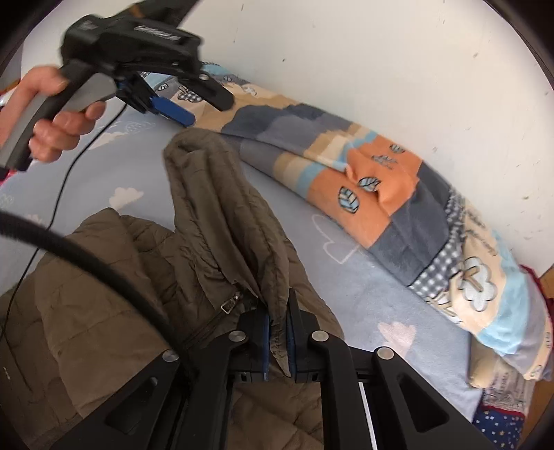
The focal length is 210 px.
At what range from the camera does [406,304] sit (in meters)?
0.355

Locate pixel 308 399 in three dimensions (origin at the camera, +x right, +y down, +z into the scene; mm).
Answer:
(42, 195, 199)

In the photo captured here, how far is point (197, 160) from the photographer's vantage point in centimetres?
13.1

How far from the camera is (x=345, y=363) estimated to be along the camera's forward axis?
0.056m

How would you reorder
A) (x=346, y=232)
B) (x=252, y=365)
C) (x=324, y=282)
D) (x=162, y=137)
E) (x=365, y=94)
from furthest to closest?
(x=365, y=94) > (x=162, y=137) > (x=346, y=232) > (x=324, y=282) > (x=252, y=365)

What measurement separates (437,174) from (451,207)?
16.5 centimetres

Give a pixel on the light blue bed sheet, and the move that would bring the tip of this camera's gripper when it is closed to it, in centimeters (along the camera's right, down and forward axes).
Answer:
(346, 276), offset (13.2, 3.5, 24.0)

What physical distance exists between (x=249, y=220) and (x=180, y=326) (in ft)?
0.594

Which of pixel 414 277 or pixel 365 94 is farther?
pixel 365 94

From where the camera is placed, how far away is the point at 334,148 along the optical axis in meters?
0.414

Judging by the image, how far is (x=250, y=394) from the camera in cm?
19.4

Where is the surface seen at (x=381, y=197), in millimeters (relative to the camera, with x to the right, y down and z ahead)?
(208, -78, 370)

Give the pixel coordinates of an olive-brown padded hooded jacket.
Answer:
[103,298]

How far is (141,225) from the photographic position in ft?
0.980

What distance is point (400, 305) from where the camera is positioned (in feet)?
1.159

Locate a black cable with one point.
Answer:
(60, 192)

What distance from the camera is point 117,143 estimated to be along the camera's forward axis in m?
0.461

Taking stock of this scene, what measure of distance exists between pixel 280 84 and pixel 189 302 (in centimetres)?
100.7

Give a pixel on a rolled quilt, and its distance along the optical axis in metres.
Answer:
(380, 194), 0.369 metres

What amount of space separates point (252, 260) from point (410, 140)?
31.52 inches

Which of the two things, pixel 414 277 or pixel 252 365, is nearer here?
pixel 252 365
